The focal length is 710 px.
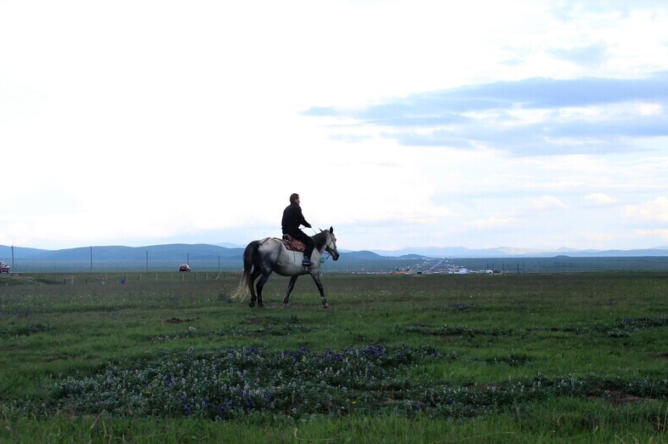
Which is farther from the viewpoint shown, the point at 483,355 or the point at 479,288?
the point at 479,288

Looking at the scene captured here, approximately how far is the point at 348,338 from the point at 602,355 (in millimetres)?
5249

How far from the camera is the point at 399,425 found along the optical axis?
8.03 meters

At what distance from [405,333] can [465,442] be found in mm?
9271

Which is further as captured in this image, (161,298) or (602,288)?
(602,288)

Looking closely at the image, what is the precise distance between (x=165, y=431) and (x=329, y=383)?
137 inches

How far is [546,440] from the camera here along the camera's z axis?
7398mm

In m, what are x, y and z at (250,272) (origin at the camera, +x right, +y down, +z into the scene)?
(-2.88, 1.75, 24.46)

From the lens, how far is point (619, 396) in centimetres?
1015

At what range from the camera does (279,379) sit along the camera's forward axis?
1073cm

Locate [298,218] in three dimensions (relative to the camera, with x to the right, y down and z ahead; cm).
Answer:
(-123, -12, 2479)

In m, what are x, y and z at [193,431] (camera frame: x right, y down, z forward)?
(-1.57, 2.34, 7.88)

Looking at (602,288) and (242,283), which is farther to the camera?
(602,288)

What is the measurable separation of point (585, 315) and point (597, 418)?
13.5 metres

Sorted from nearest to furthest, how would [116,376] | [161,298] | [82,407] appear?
[82,407] → [116,376] → [161,298]

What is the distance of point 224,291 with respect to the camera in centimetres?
3937

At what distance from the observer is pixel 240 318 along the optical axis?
66.4ft

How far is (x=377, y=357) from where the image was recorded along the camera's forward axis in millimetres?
12585

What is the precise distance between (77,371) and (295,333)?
5900 millimetres

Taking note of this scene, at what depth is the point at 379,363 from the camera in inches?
481

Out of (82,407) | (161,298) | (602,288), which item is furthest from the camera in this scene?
(602,288)

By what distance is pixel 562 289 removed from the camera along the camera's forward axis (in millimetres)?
41225

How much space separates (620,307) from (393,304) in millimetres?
7999
